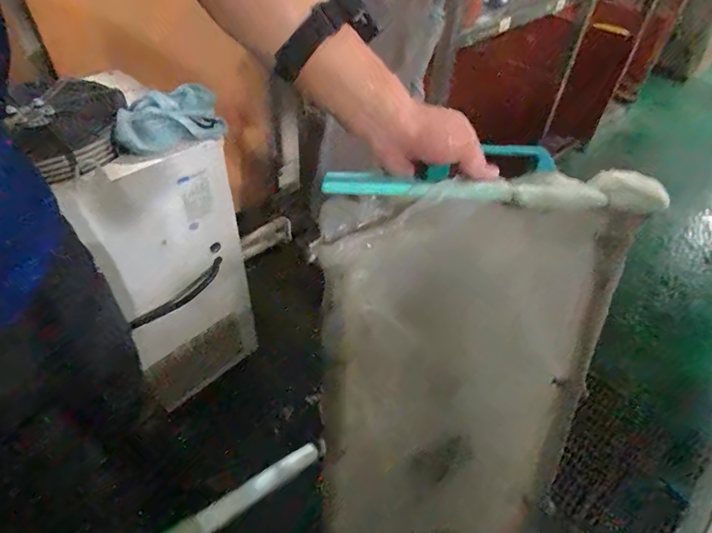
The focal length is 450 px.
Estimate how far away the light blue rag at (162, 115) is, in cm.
74.5
